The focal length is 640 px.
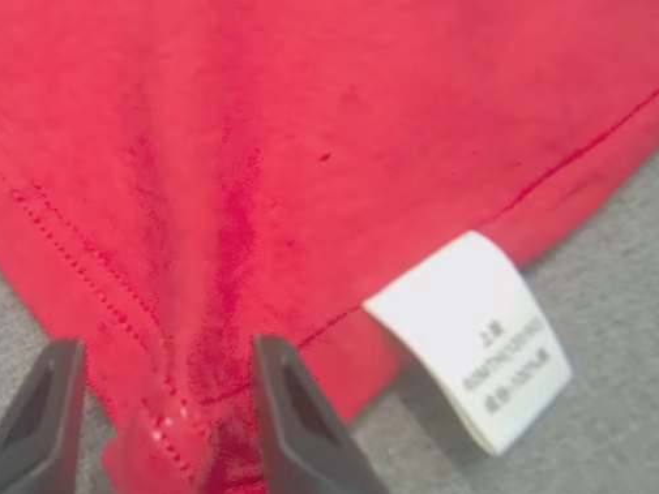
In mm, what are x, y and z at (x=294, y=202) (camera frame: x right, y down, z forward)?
(-7, -8, 129)

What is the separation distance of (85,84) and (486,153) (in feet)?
0.281

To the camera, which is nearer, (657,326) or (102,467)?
(102,467)

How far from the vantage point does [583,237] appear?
140mm

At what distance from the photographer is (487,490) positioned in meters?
0.116

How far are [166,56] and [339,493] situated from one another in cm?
10.2

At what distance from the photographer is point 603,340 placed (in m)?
0.131

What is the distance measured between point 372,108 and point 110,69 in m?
0.058

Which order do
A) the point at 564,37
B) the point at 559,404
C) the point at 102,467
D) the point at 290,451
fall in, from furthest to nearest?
the point at 564,37 > the point at 559,404 > the point at 102,467 > the point at 290,451

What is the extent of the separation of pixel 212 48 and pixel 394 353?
7.7 centimetres

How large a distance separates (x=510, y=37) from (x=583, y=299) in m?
0.061

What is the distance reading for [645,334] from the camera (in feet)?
0.437

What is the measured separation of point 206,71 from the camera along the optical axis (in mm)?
140

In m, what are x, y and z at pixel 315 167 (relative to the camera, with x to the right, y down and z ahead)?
(-0.003, -0.016, 0.133)

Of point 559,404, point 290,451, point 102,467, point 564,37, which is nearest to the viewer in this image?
point 290,451

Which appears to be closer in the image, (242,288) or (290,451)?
(290,451)

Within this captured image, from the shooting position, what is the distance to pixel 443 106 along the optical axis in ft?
0.475

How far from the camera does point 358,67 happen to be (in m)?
0.147

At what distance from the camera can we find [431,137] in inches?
5.52

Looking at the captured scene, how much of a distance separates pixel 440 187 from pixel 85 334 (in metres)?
0.074

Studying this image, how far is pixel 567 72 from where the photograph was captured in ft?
0.503

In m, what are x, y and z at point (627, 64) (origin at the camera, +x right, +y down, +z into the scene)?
(0.062, -0.039, 0.156)

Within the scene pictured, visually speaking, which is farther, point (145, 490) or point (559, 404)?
point (559, 404)
